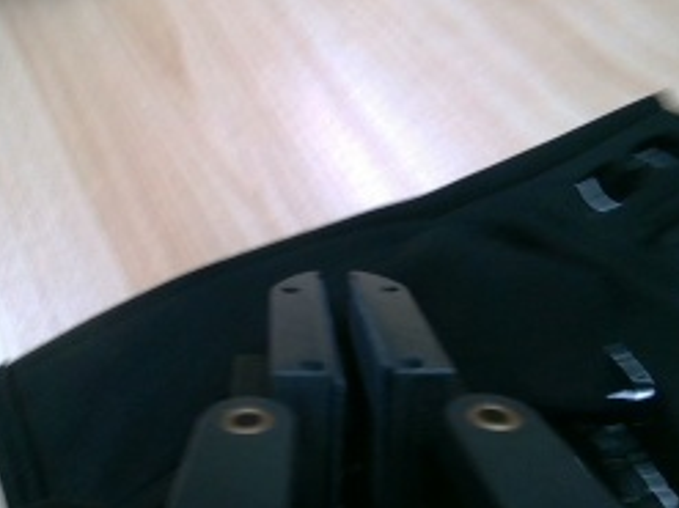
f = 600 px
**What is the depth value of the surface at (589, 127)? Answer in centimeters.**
16.5 cm or so.

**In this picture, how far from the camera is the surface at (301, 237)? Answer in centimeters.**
The camera is 14.4 cm from the surface at (301, 237).

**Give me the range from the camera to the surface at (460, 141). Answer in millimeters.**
The camera is 166 mm from the surface at (460, 141).

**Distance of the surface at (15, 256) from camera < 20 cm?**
yes

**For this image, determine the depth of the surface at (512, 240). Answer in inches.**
5.2 in, roughly.

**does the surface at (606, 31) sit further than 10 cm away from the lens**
yes

